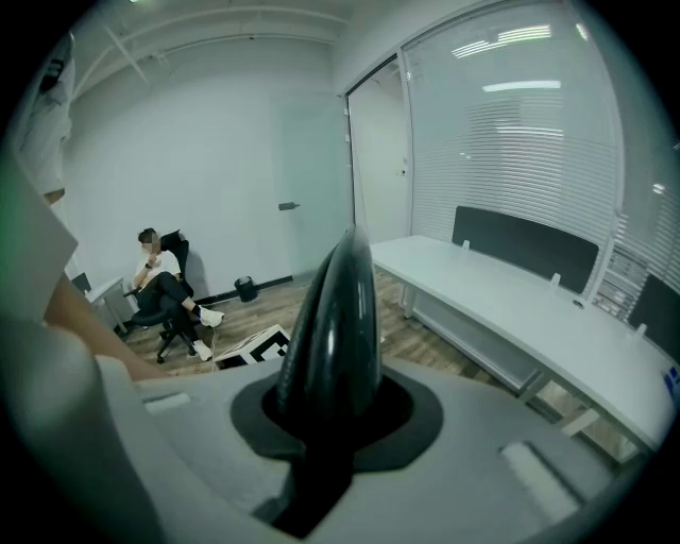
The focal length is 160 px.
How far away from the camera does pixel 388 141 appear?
1952 mm

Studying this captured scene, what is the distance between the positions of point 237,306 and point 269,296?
408 mm

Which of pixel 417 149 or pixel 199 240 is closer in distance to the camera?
pixel 417 149

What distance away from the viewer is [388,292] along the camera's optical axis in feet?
6.017

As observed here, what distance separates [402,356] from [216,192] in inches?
91.93

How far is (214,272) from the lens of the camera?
1652 mm

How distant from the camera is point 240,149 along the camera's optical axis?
1271 mm

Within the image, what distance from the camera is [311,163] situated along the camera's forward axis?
1.583 meters

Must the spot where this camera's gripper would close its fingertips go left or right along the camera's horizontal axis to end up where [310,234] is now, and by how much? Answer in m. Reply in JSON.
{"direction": "left", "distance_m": 0.366}

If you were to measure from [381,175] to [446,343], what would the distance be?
2.304 metres

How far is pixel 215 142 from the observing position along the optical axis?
3.711ft

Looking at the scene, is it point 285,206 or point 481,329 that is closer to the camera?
point 481,329

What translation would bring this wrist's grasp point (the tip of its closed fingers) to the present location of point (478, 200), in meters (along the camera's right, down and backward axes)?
(0.787, -0.463, -0.597)

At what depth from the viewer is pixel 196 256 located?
4.897 ft

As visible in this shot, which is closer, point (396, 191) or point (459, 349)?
point (459, 349)

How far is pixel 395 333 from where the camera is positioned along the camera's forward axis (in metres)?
1.286

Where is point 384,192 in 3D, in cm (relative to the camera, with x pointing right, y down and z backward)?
(65.7, -122.9, -229.2)

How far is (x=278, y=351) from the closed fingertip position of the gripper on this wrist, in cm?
8.4

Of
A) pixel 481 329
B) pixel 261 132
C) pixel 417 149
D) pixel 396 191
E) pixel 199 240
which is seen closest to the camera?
pixel 481 329

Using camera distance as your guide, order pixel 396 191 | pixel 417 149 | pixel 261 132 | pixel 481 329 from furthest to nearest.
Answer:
pixel 396 191 → pixel 261 132 → pixel 417 149 → pixel 481 329

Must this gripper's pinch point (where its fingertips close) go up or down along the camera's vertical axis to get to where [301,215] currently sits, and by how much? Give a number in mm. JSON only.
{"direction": "up", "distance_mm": 711}

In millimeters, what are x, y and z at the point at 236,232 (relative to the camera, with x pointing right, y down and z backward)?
(-1190, -452, -1597)

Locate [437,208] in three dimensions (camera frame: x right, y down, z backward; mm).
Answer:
(657, -436, -966)

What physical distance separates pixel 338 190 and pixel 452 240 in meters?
1.404

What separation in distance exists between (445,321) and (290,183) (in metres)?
2.023

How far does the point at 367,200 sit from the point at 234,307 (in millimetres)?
2231

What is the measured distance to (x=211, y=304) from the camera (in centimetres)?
174.0
